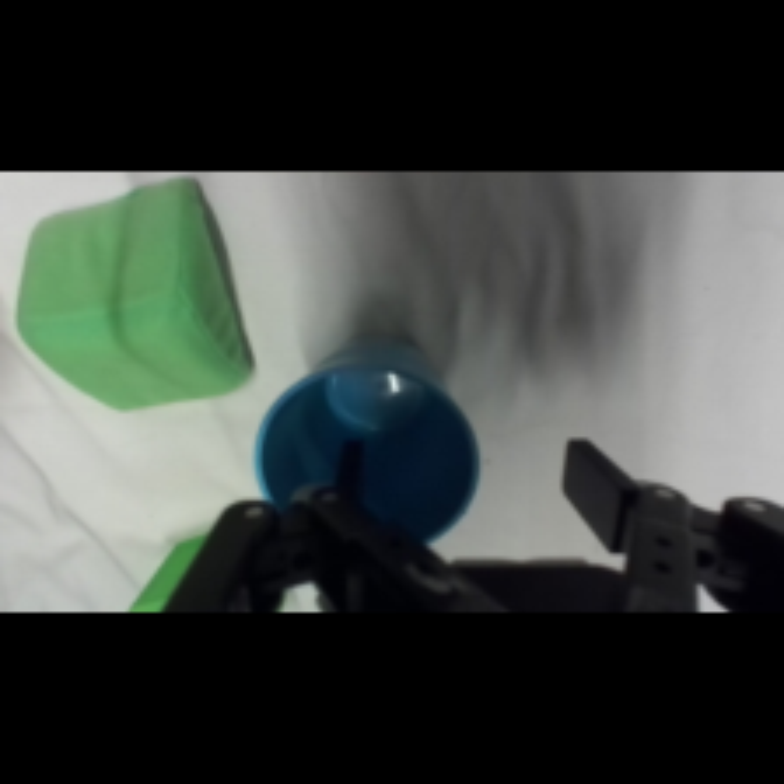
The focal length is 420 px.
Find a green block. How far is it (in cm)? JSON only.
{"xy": [127, 299], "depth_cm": 16.8}
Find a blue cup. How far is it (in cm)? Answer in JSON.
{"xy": [358, 404], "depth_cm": 20.7}
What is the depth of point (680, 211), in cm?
18.5
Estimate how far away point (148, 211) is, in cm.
18.2
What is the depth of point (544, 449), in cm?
23.0
